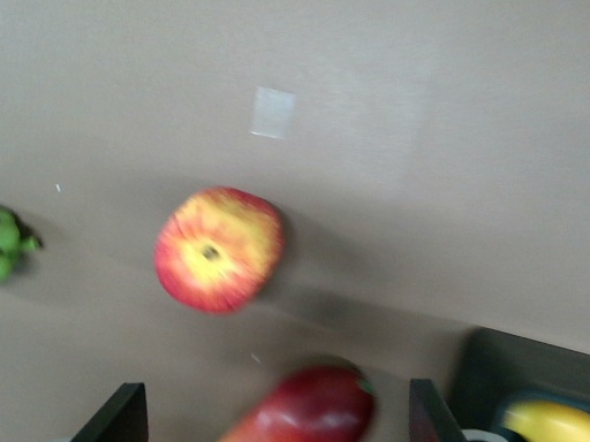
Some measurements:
(1) how much left or right till im lined up with the yellow banana
[mm] Reply in plain English.
Solution: 164 millimetres to the right to line up with the yellow banana.
(2) Are the gripper and the apple at column 221, row 241 aligned to within 37 millimetres?
Solution: No.
(3) Report the depth value at the apple at column 221, row 241. [mm] Reply in plain English.
Solution: That's 235 millimetres.
